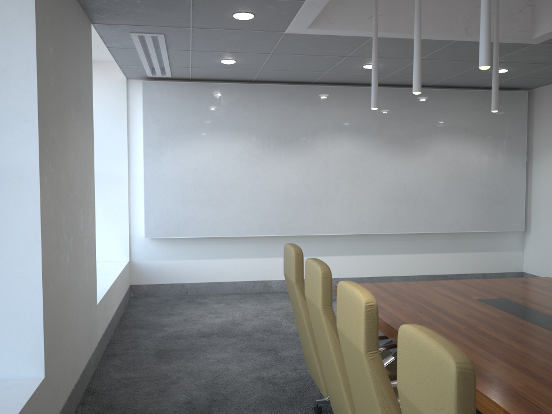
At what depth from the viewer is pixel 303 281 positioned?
3.91 metres

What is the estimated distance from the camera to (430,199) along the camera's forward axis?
8.96 m

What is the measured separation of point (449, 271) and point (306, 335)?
6.10m

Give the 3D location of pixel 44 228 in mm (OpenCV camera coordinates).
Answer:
(-1560, 142, 3499)

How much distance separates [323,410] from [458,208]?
5.74 m

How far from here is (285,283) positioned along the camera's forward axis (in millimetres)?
8825

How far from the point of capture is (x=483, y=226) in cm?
915

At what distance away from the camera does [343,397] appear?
313 centimetres

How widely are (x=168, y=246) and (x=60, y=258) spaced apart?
4.59 m

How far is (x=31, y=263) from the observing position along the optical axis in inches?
134

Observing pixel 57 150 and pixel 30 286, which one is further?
pixel 57 150

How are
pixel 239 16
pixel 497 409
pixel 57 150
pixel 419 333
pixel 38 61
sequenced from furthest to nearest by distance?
pixel 239 16 > pixel 57 150 > pixel 38 61 > pixel 497 409 > pixel 419 333

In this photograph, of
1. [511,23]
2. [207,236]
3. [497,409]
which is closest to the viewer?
[497,409]

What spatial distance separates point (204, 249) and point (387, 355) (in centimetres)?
479

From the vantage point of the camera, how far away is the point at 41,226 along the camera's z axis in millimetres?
3416

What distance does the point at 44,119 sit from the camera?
3.51 m

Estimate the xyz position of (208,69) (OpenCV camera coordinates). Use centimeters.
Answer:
(-99, -200, 756)

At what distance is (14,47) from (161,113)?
4.85 metres

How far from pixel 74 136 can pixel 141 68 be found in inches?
131

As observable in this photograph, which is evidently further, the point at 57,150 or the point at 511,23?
the point at 511,23

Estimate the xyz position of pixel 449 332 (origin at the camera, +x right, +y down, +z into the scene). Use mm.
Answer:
(1157, 842, 3479)

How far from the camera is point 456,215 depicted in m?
9.05
